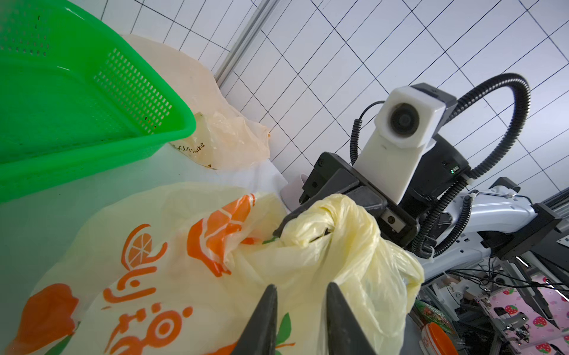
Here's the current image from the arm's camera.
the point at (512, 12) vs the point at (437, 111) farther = the point at (512, 12)
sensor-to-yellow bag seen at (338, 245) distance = 11.2 centimeters
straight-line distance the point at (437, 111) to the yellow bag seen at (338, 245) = 10.0 centimeters
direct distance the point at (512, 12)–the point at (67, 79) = 98.7 centimeters
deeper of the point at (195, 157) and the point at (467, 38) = the point at (467, 38)
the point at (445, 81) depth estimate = 58.4 centimeters
